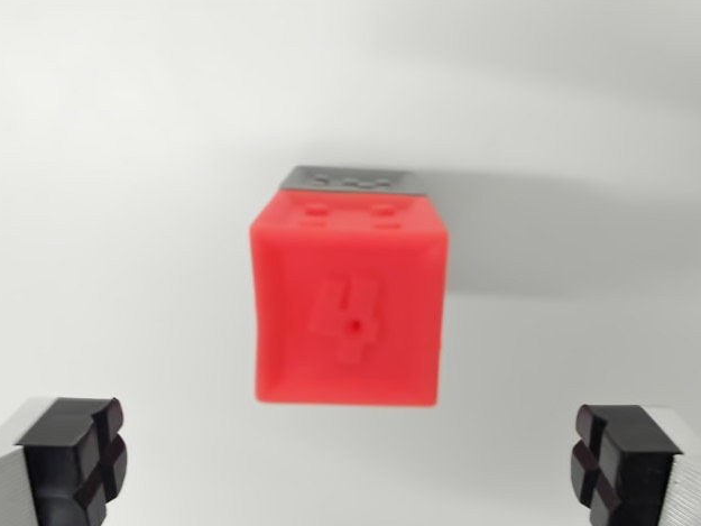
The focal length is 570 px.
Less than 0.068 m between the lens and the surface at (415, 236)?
nope
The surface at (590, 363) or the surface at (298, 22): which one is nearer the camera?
surface at (298, 22)
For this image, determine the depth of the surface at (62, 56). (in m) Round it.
0.24
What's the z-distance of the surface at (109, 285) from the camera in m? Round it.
0.27
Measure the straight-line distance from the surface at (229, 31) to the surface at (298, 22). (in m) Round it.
0.03
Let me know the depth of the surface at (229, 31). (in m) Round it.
0.24
